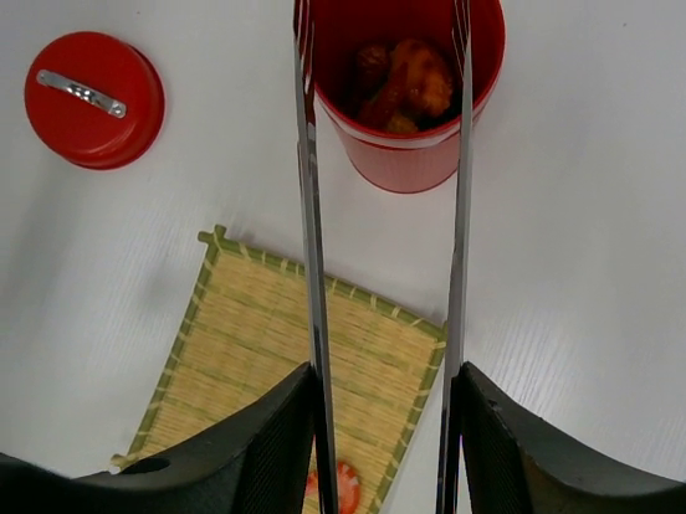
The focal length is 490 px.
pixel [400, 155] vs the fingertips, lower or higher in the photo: higher
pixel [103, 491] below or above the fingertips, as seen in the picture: below
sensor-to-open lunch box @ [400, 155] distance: 11.2 inches
